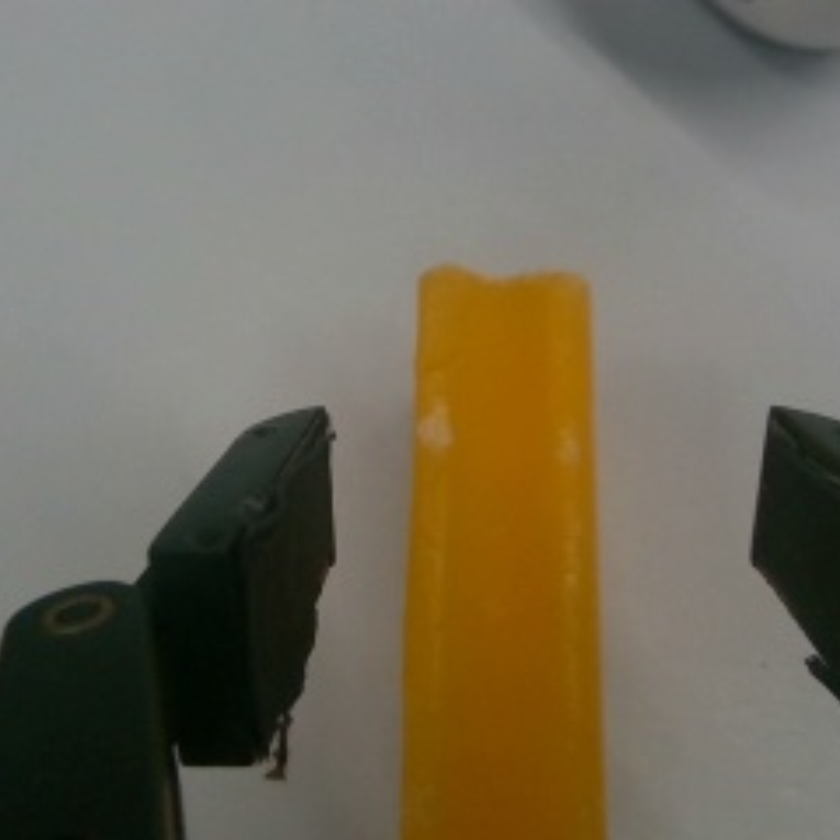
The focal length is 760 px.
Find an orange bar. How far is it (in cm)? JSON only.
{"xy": [502, 561], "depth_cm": 10.9}
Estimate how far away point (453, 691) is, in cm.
10.5
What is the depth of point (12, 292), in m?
0.19
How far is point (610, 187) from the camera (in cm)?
20.4
